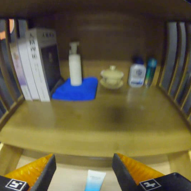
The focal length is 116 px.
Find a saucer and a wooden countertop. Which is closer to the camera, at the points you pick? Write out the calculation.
Saucer: pixel (112, 86), depth ≈ 38.8 cm
Wooden countertop: pixel (97, 126), depth ≈ 25.8 cm
Compare the depths: 25.8 < 38.8
Answer: wooden countertop
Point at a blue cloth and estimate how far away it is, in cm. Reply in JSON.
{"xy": [76, 89], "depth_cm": 38.3}
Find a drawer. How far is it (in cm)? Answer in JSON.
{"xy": [4, 158], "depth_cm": 21.9}
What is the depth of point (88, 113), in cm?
29.8
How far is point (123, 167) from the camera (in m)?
0.10
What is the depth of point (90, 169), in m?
0.27
